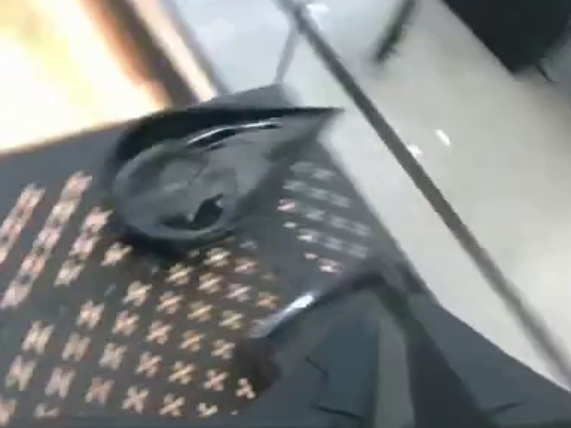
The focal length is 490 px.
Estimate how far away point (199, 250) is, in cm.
18.2
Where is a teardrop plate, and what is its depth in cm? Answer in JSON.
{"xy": [208, 164], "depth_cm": 17.8}
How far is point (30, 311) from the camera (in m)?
0.150
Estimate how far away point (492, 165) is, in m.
1.787
